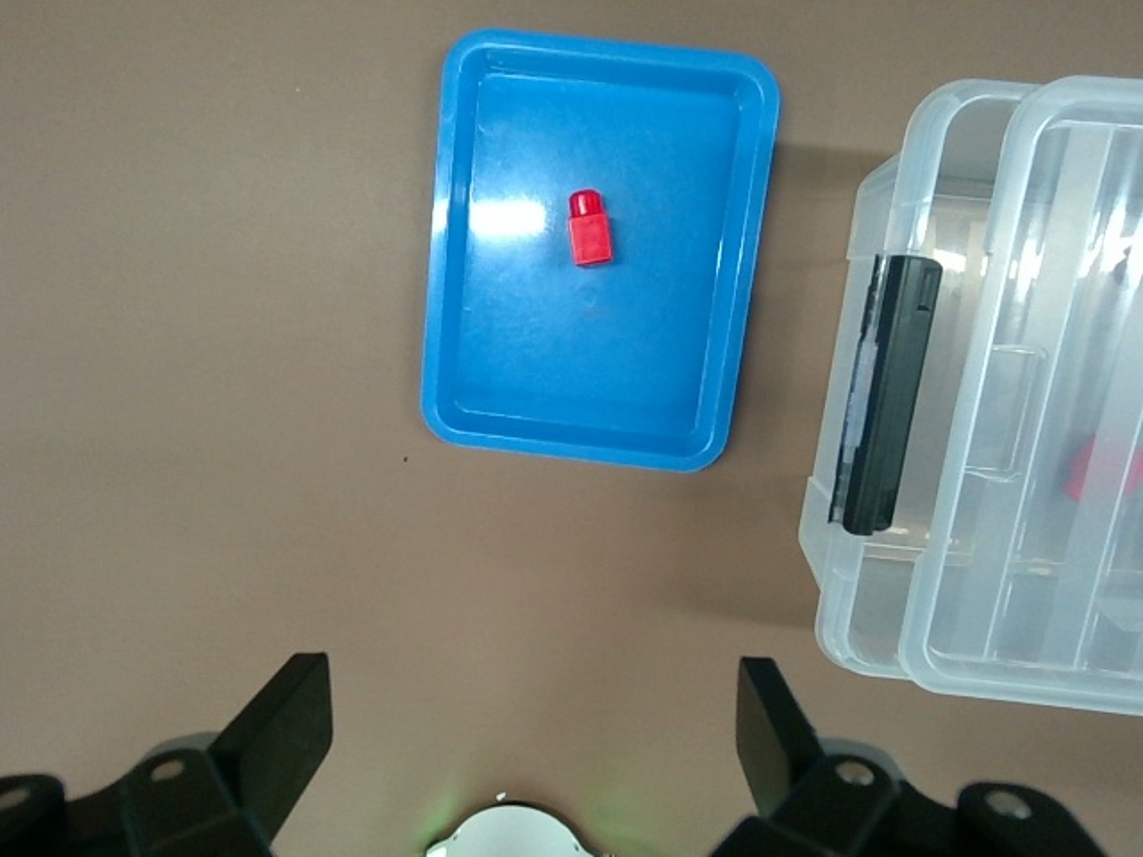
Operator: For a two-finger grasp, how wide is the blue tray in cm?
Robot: The blue tray: about 26.6 cm.
